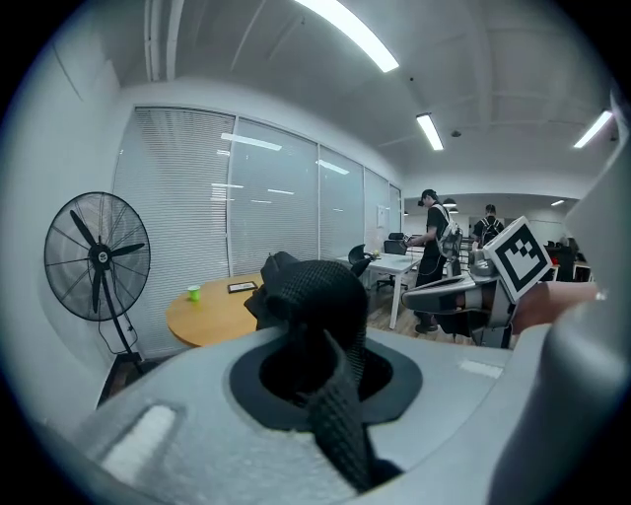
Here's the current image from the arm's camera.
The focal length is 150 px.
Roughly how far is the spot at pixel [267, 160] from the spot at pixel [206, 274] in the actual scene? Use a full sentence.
A straight line from the spot at pixel [267, 160] to the spot at pixel [206, 274] would be 131.1 cm long.
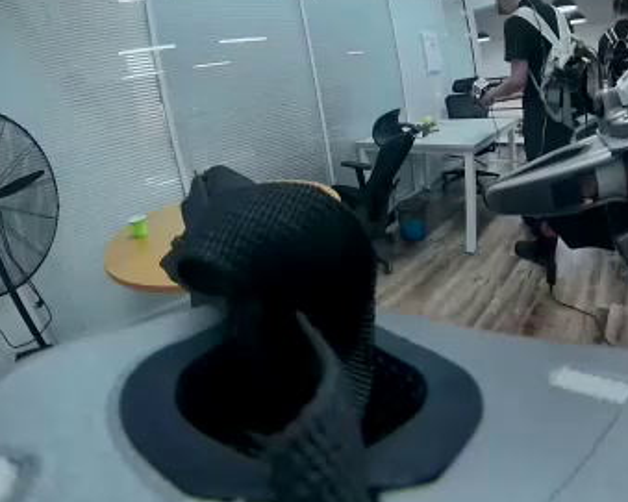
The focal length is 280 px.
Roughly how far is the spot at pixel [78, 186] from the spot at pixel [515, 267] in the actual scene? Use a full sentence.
A straight line from the spot at pixel [78, 186] to the spot at pixel [515, 267] would be 258.0 cm long.
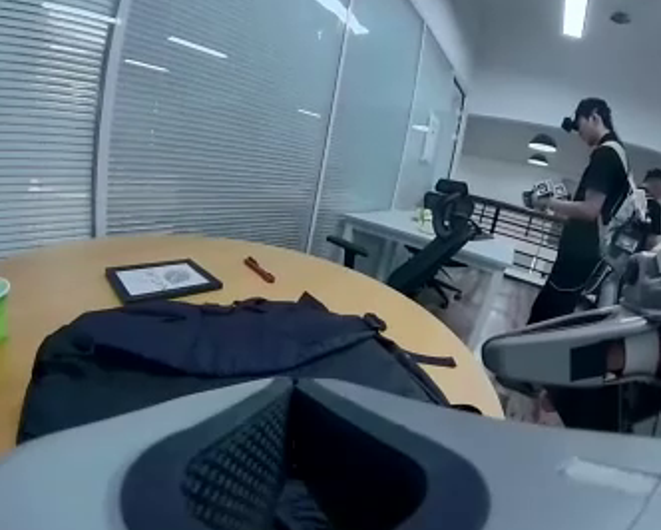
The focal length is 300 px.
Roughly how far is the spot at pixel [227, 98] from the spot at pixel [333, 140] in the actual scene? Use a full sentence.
A straight line from the spot at pixel [227, 98] to the spot at pixel [333, 140] would be 72.8 cm long.
